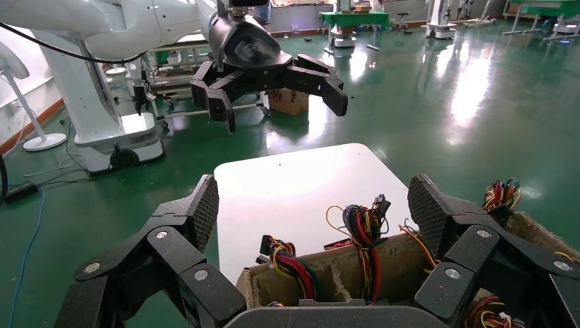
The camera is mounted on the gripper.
Which is the closer of the two, the surface at (321, 225) or the surface at (433, 160)?
=> surface at (321, 225)
Is the camera more than 0.7 m away from the surface at (96, 217)? Return a boolean.
=> True
How far is the surface at (213, 128) located from the surface at (498, 58), in meters? Round it. Digits only.
=> 3.7
Is the gap between the camera and the surface at (358, 151) smaller than 0.62 m? Return a boolean.
=> False
What's the depth to the surface at (498, 58), in meters? Round it. Digits only.
=> 3.8
